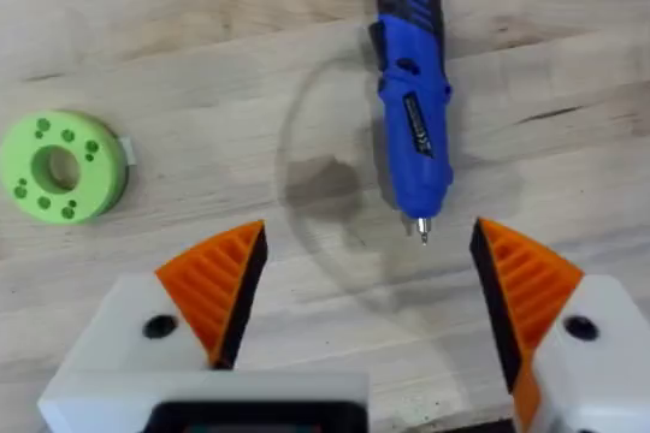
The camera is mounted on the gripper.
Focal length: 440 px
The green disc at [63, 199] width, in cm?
~9 cm.

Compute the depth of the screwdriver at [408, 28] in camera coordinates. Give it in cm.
~31 cm.

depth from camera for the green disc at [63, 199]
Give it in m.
~0.35 m.

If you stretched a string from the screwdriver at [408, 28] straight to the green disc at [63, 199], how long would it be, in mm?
~296 mm.

